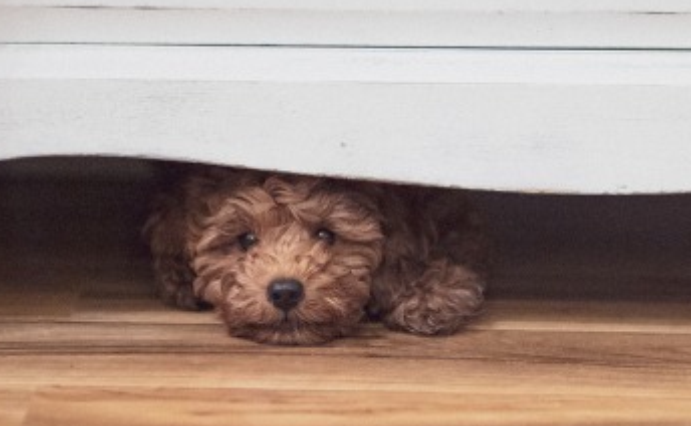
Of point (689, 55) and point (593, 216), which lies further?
point (593, 216)

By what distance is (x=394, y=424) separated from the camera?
1089 millimetres

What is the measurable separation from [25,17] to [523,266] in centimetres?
49

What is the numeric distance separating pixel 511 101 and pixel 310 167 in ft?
0.49

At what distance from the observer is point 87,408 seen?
1118mm

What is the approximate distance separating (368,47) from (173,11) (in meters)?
0.14

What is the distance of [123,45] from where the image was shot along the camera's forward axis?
1.23 m

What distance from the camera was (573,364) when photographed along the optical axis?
3.96 feet

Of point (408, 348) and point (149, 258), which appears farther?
point (149, 258)

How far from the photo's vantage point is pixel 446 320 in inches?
50.2

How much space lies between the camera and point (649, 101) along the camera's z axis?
3.90ft

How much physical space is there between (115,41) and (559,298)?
1.35 ft

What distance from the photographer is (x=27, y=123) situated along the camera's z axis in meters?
1.23

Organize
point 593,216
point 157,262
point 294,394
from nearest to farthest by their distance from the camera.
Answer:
point 294,394
point 157,262
point 593,216

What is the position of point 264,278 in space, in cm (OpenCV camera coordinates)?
(-6, 5, 123)

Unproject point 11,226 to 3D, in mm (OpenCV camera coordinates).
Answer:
(-305, 11, 1597)

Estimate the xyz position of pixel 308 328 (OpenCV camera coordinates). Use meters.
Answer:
(-0.03, 0.08, 1.25)

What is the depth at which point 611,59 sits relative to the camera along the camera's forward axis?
1202mm

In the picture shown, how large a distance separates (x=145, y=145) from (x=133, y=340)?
15 centimetres

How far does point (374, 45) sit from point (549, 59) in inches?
4.9

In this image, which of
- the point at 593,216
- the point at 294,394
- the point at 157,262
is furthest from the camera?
the point at 593,216

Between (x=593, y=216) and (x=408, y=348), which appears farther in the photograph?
(x=593, y=216)

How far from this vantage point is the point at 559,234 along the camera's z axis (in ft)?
5.20
